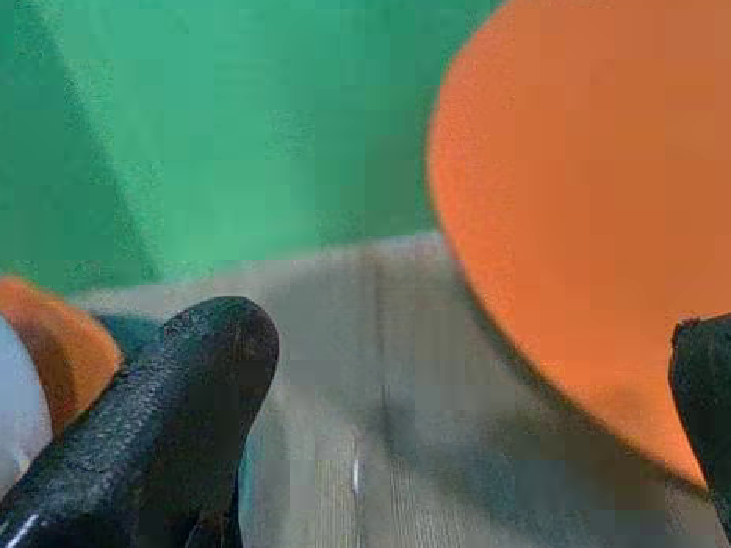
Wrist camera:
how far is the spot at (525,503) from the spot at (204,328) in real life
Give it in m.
0.172 m

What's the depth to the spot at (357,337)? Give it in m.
0.322 m

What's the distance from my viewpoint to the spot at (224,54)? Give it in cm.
32.8 cm

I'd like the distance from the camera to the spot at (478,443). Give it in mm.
246 mm

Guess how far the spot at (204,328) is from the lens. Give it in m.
0.086 m

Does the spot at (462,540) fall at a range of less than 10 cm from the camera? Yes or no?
No

